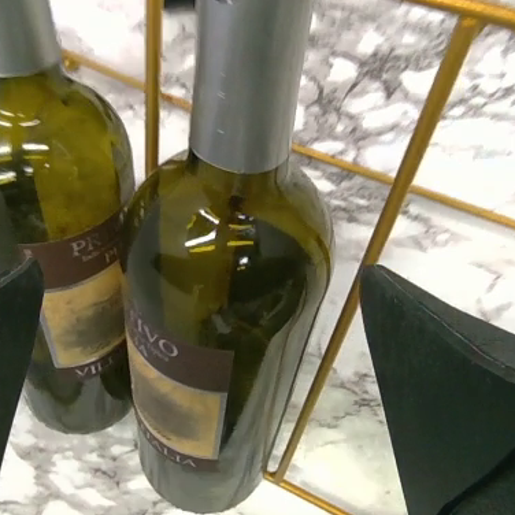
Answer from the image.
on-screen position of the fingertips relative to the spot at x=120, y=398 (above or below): Above
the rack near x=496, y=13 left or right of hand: Right
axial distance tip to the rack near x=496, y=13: 29 millimeters
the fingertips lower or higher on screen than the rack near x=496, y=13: Lower
